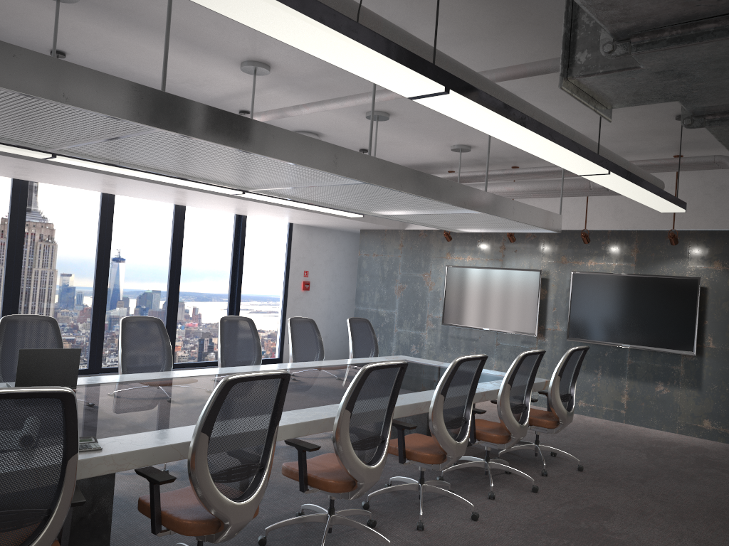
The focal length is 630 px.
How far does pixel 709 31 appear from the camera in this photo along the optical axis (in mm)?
2388

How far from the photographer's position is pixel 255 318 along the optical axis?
35.5 feet

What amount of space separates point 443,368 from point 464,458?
131 centimetres

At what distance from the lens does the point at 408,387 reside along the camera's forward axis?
5296 millimetres

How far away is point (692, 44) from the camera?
2.44 metres

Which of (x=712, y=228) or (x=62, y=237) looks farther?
(x=62, y=237)

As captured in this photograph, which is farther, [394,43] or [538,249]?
[538,249]

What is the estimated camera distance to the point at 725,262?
24.9ft

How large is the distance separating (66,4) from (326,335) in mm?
8463

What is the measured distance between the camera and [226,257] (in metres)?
10.4

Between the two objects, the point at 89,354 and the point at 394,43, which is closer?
the point at 394,43

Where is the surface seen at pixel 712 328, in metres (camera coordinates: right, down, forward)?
(4.21, 0.67, 7.65)

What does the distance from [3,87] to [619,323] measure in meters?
7.54

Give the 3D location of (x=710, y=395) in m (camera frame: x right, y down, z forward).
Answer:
(4.17, 1.48, 7.62)

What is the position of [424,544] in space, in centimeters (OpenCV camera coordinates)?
(37, 169, 392)

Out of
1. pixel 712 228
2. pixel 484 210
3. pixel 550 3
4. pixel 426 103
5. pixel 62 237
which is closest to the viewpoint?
pixel 426 103

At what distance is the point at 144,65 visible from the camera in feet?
18.1

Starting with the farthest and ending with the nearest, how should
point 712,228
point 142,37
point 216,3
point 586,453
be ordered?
1. point 712,228
2. point 586,453
3. point 142,37
4. point 216,3

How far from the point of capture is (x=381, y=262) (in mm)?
11050

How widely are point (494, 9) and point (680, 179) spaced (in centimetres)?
518

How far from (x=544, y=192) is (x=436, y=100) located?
16.1ft

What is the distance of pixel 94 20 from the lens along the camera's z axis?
15.0ft

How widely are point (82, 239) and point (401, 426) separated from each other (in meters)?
6.05
